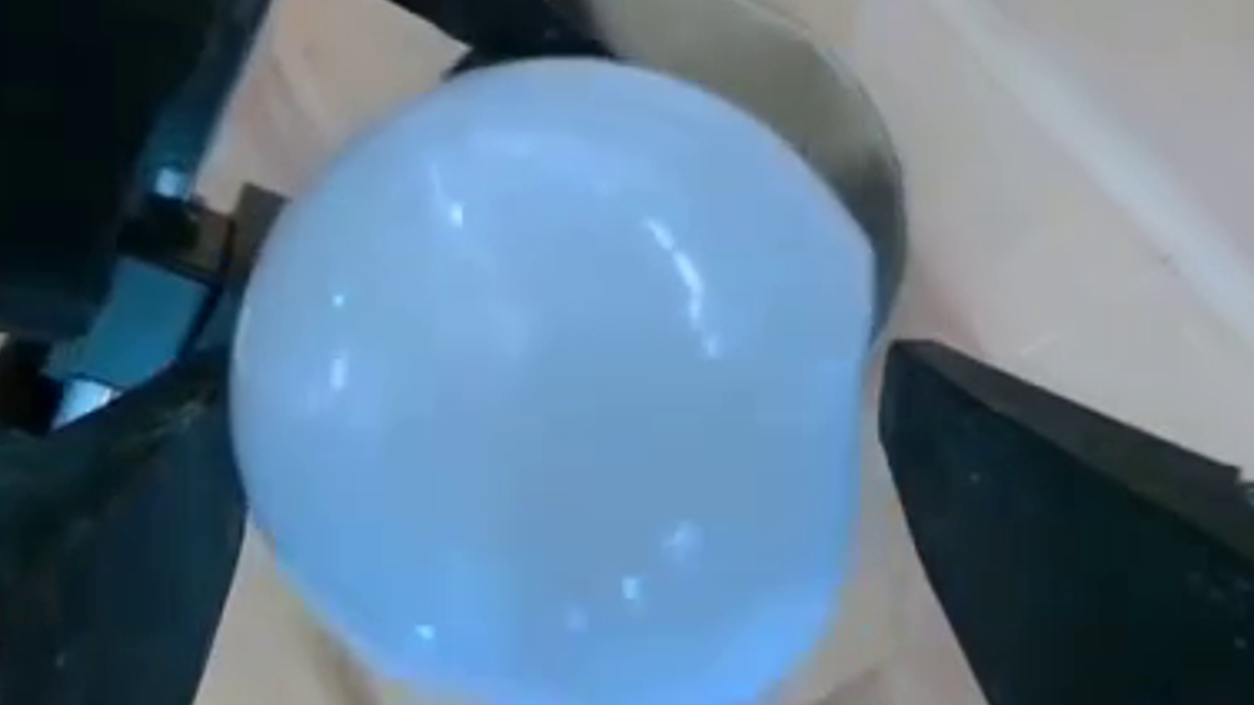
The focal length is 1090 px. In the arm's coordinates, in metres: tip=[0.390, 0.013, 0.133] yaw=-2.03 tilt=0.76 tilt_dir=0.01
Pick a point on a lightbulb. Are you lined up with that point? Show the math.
Lightbulb: at (553, 380)
Going straight down, the gripper lands at: (591, 401)
Gap right in the image ≈ 0.004 m
Gap up in the image ≈ -0.001 m
Image right, in the arm's axes = (cos(yaw), sin(yaw)) = (cos(-2.03), sin(-2.03)) = (-0.443, -0.896)
Image up, in the arm's axes = (-sin(yaw), cos(yaw)) = (0.896, -0.443)
Move = gap right * image right + gap up * image up = 0.004 * (-0.443, -0.896) + (-0.001) * (0.896, -0.443) = (-0.003, -0.003) m
Target = tip + move = (0.390, 0.013) + (-0.003, -0.003) = (0.387, 0.010) m
Length of the move = sqrt((-0.003)^2 + (-0.003)^2) = 0.004 m
Lined up (within 0.02 m)? 0.004 < 0.02, so yes
